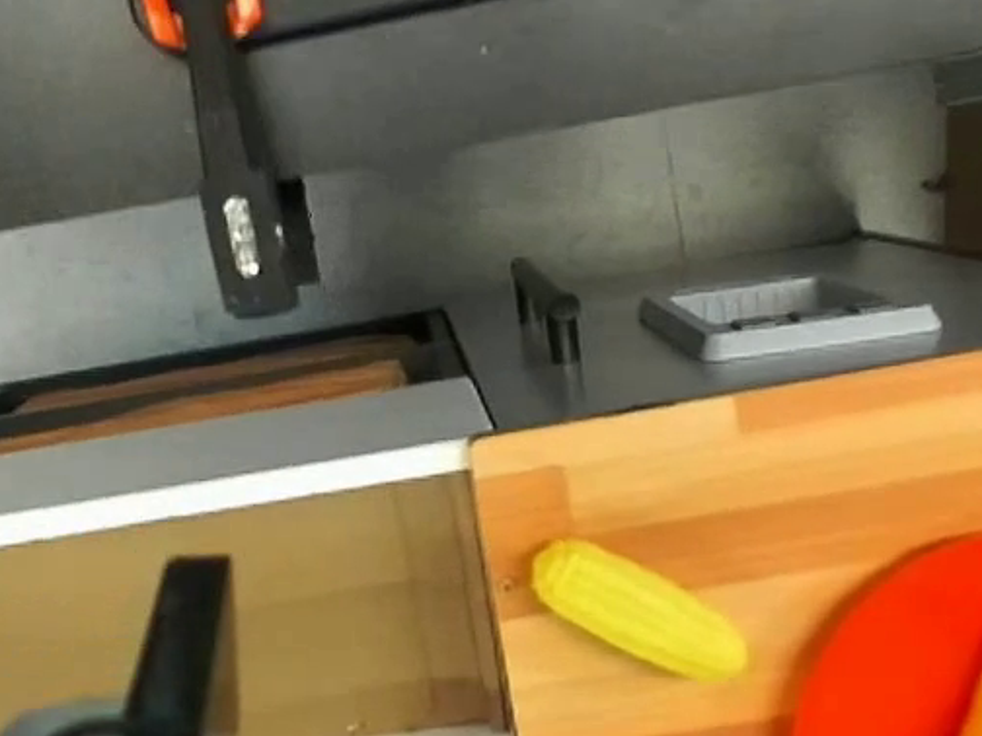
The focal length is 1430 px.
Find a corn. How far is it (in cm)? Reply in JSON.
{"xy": [597, 587], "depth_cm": 56.2}
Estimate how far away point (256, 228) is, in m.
0.35
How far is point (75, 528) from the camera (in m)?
0.61
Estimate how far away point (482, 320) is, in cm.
97.8
